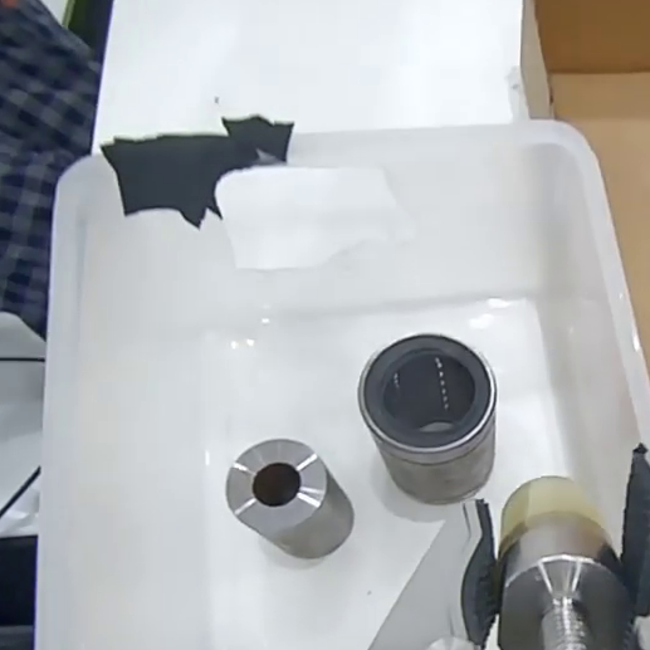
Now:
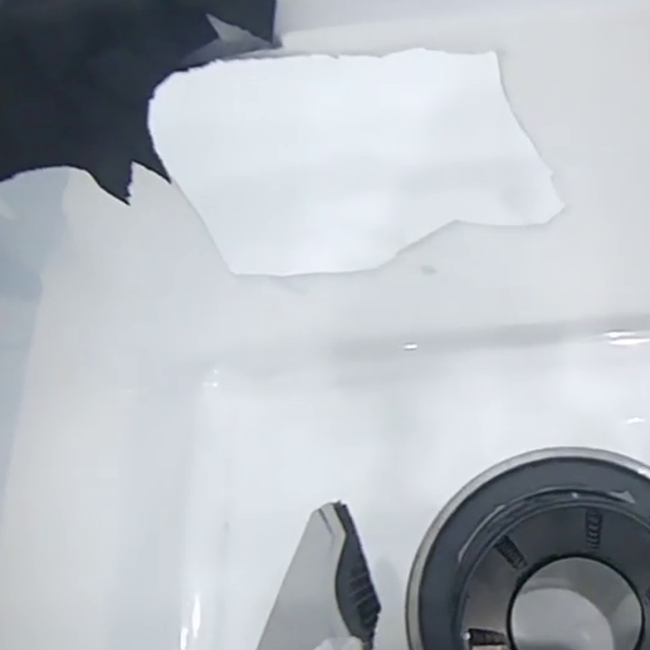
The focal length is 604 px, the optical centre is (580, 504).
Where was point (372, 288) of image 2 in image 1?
[314, 276]
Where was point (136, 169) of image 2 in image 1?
[207, 213]
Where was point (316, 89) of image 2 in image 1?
[300, 181]
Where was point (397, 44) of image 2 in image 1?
[338, 164]
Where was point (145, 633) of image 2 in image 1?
[180, 478]
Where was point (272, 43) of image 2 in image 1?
[283, 161]
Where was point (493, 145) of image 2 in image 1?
[380, 204]
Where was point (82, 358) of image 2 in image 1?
[140, 317]
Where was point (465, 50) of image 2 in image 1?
[367, 167]
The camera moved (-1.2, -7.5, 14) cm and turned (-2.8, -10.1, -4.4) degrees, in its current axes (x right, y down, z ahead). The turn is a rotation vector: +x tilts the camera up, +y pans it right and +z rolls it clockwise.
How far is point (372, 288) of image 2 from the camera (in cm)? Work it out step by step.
Match in image 1: (314, 276)
Lens distortion: small
With the camera's turn undone = (314, 276) rotated by (2.8, 10.1, 4.4) degrees = (447, 240)
Shift in x = 447 - 372 = 75 px
Pixels from centre = 447 - 580 = -133 px
Depth = (focal length · move right - pixels from centre · move ahead) / shift = (604 · (-1.2) - (-133) · 14) / 75 = (-724.8 - (-1862)) / 75 = 1137.2 / 75 = 15.2 cm
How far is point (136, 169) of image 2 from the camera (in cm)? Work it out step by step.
Match in image 1: (207, 213)
Lens distortion: too large to triangulate
Depth ≈ 11.0 cm
